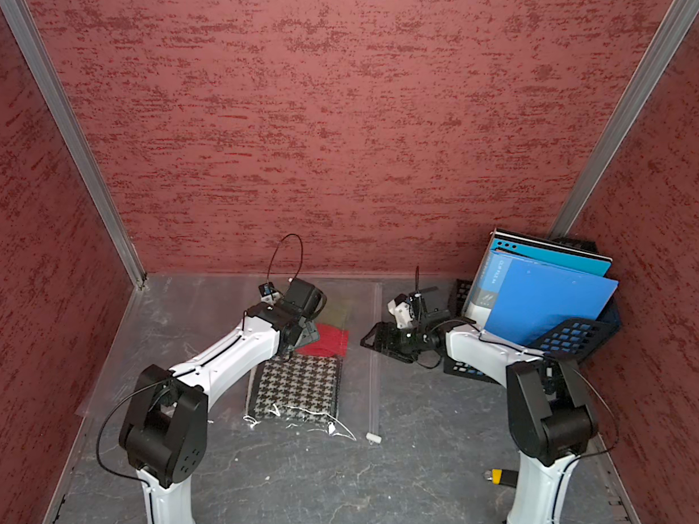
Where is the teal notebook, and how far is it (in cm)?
(516, 244), 87.6 cm
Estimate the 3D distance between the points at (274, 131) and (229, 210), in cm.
25.4
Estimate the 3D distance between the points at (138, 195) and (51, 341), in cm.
42.2
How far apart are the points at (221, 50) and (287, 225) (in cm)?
43.0
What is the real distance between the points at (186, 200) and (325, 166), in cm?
37.2
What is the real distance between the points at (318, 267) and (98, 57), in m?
0.72
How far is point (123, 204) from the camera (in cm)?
107.8
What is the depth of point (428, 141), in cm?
93.5
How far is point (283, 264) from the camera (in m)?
1.24
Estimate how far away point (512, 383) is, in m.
0.55
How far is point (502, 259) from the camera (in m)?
0.85
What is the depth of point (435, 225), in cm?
111.4
